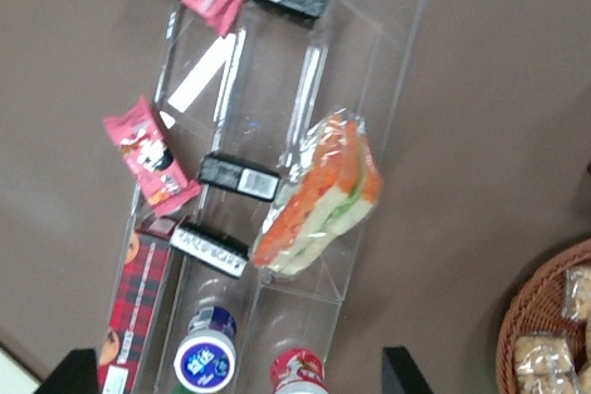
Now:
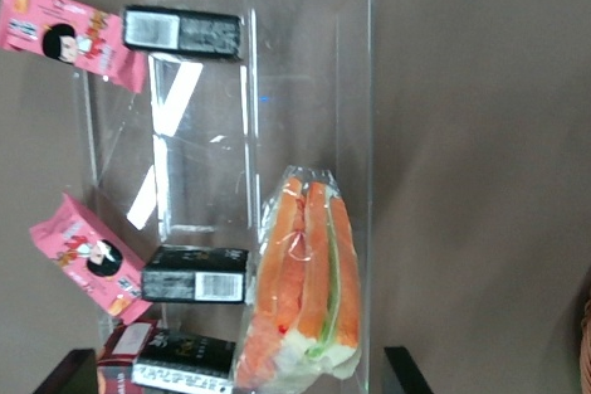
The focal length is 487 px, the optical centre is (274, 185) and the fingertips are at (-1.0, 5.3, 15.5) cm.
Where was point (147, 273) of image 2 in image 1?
[207, 160]
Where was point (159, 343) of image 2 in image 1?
[194, 222]
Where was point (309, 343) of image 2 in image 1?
[341, 199]
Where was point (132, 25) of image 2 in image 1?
out of view
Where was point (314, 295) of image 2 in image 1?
[348, 173]
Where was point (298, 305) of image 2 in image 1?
[337, 175]
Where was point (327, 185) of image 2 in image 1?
[358, 126]
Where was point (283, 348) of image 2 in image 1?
[316, 207]
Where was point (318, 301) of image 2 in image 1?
[350, 177]
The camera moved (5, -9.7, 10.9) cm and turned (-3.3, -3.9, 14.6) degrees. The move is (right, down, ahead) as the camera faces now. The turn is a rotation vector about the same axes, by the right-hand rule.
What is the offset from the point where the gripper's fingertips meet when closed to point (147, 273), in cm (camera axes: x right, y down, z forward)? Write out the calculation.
Match in image 1: (207, 160)
Lens distortion: small
Corrected for the turn = (207, 160) rotated by (3.3, 3.9, -14.6) degrees = (232, 146)
Shift in y = 146 - 273 = -127 px
Pixels from centre = 146 - 185 = -39 px
Depth = (focal length * move down - pixels from centre * move ahead) / shift = (487 * (-9.7) - (-39) * 10.9) / (-127) = (-4723.9 - (-425.1)) / (-127) = -4298.8 / (-127) = 33.8 cm
Right of the camera = (x - centre x) * depth / focal length = (147 - 274) * 33.8 / 487 = -8.8 cm
Down from the camera = (y - centre y) * depth / focal length = (273 - 185) * 33.8 / 487 = 6.1 cm
From the fingertips = (right, down, depth) - fingertips = (-8.8, 6.1, 33.8) - (-1.0, 5.3, 15.5) = (-7.8, 0.8, 18.3) cm
Between the fingers? no
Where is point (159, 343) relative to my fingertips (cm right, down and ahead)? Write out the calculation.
Match in image 1: (194, 222)
Lens distortion: small
Corrected for the turn = (194, 222) rotated by (3.3, 3.9, -14.6) degrees = (236, 209)
Shift in y = 209 - 343 = -134 px
Pixels from centre = 209 - 185 = 24 px
Depth = (focal length * move down - pixels from centre * move ahead) / shift = (487 * (-9.7) - 24 * 10.9) / (-134) = (-4723.9 - 261.6) / (-134) = -4985.5 / (-134) = 37.2 cm
Right of the camera = (x - centre x) * depth / focal length = (159 - 274) * 37.2 / 487 = -8.8 cm
Down from the camera = (y - centre y) * depth / focal length = (343 - 185) * 37.2 / 487 = 12.1 cm
From the fingertips = (right, down, depth) - fingertips = (-8.8, 12.1, 37.2) - (-1.0, 5.3, 15.5) = (-7.8, 6.8, 21.7) cm
Between the fingers? no
